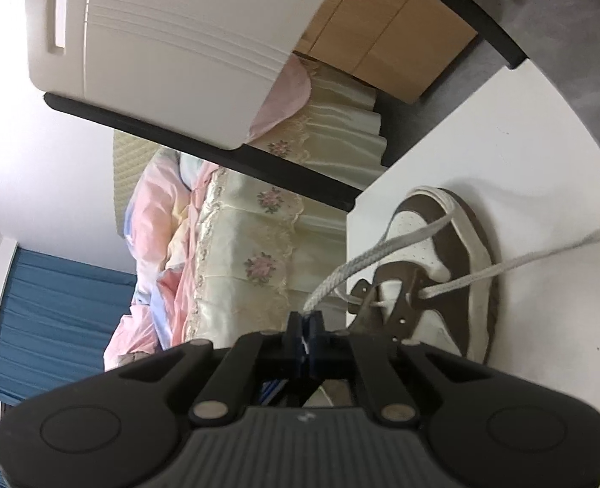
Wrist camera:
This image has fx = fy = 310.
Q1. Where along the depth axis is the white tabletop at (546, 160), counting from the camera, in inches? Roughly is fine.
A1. 8 inches

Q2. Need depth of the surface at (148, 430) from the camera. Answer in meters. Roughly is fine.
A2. 0.05 meters

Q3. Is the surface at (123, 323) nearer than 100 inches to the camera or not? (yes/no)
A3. Yes

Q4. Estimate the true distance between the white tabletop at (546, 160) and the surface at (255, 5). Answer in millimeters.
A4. 278 millimeters

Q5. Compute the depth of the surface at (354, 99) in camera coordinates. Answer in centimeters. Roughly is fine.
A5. 93 centimeters

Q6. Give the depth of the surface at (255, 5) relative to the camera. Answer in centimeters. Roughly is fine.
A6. 22 centimeters

